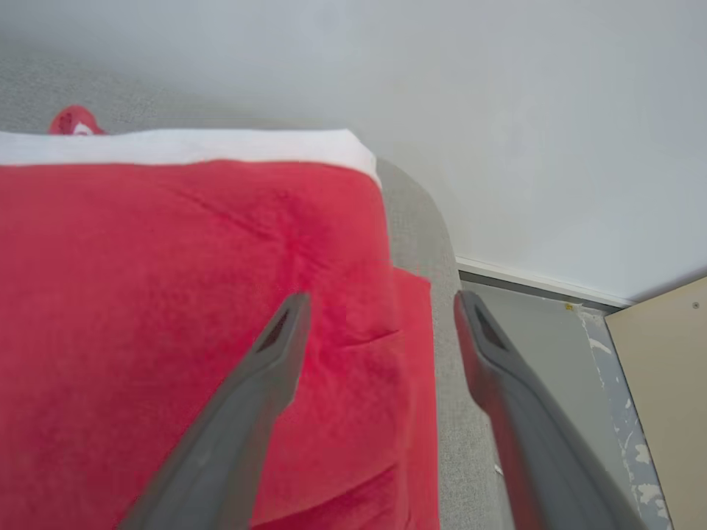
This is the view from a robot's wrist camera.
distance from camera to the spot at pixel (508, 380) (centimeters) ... 7
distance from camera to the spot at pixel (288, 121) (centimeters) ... 43
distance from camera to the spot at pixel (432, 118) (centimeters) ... 42
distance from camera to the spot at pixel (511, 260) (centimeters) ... 65
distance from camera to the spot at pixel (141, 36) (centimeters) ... 36
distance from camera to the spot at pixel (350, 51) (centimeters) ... 37
